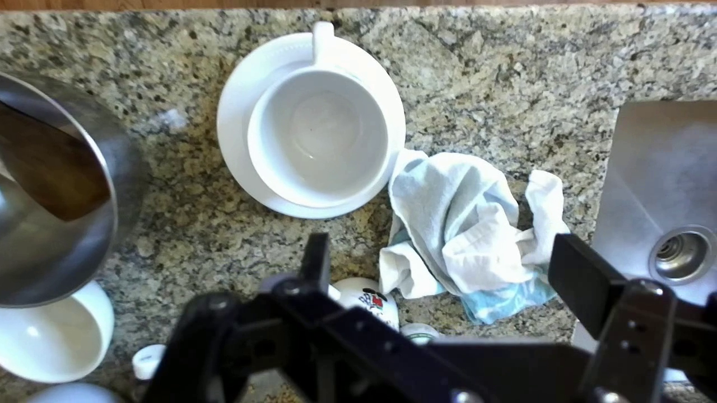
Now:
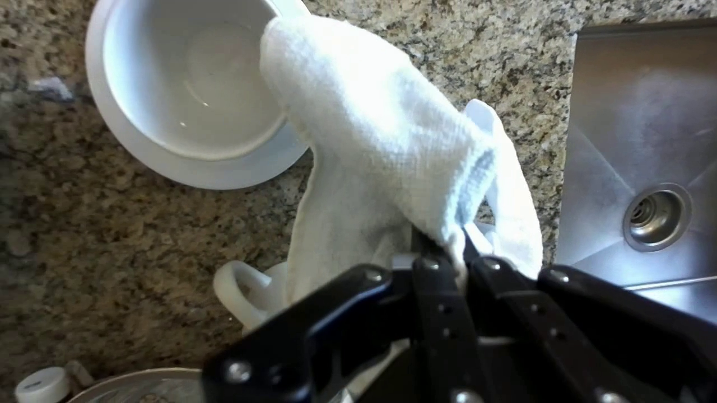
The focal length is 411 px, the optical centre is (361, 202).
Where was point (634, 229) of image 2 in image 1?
[659, 264]
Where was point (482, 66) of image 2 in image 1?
[533, 131]
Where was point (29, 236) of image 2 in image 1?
[153, 242]
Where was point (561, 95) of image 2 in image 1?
[600, 158]
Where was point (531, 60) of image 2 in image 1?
[577, 128]
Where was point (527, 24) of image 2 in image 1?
[576, 99]
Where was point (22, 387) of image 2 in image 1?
[138, 358]
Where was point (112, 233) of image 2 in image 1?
[217, 244]
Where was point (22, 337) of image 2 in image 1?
[137, 319]
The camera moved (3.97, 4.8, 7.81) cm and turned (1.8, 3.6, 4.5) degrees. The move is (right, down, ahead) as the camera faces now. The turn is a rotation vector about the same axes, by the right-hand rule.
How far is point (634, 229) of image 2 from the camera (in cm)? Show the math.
In image 1: (659, 264)
Lens distortion: small
With the camera's turn undone = (659, 264) rotated by (-1.8, -3.6, -4.5) degrees = (627, 253)
Parallax in y = 253 − 229 = 24 px
Pixels from centre = 253 − 202 = 51 px
Depth = (focal length × move down − pixels from centre × move ahead) / parallax = (411 × 4.8 − 51 × 7.81) / 24 = (1972.8 − 398.31) / 24 = 1574.49 / 24 = 65.6 cm
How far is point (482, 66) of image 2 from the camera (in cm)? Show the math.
In image 1: (533, 131)
Lens distortion: small
With the camera's turn undone = (533, 131) rotated by (-1.8, -3.6, -4.5) degrees = (497, 134)
Parallax in y = 134 − 66 = 68 px
Pixels from centre = 134 − 202 = -68 px
Depth = (focal length × move down − pixels from centre × move ahead) / parallax = (411 × 4.8 − (-68) × 7.81) / 68 = (1972.8 − (-531.08)) / 68 = 2503.88 / 68 = 36.8 cm
